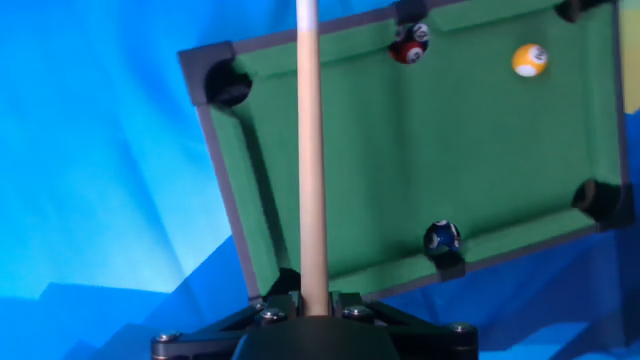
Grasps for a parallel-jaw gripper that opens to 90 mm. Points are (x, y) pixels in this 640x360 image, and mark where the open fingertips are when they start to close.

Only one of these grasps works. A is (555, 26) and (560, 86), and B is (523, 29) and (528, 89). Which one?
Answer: B

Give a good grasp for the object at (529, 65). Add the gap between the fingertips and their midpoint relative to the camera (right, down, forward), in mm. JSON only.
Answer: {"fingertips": [[522, 88], [523, 32]], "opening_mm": 45, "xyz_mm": [165, -95, 375]}

